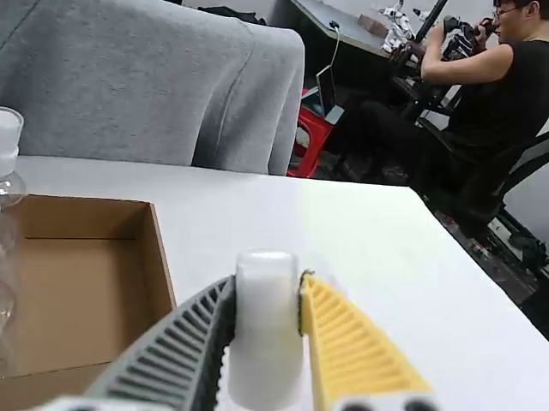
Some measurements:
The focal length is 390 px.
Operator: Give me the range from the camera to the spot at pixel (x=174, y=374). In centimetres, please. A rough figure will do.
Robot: 8 centimetres.
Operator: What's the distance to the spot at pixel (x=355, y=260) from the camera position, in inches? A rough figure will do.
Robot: 20 inches.
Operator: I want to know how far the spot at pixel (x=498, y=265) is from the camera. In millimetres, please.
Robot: 2191 millimetres.
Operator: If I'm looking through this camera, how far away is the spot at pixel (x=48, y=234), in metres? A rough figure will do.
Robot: 0.35 metres.
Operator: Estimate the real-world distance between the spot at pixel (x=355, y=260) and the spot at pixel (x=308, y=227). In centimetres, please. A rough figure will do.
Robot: 8 centimetres.
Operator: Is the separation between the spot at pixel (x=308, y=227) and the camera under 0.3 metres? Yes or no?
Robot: No.
